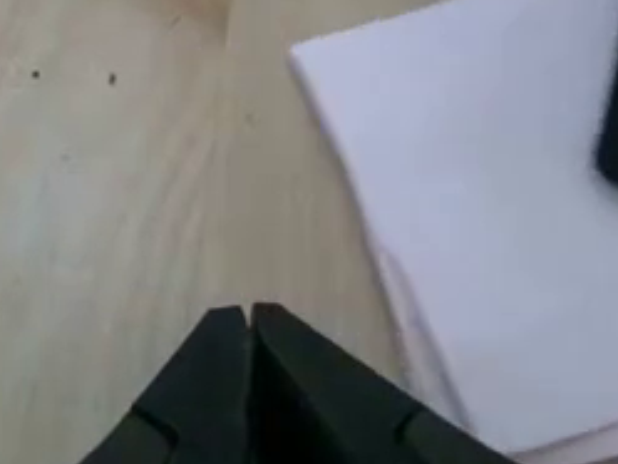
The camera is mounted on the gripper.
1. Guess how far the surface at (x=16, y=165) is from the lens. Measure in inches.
4.8 in.
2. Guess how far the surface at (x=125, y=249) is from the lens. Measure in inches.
4.7 in.
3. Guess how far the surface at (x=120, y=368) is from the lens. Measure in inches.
4.4 in.
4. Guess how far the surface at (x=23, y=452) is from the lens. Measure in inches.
4.1 in.
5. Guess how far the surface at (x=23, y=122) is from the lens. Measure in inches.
5.0 in.
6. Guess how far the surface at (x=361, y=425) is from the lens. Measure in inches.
2.9 in.
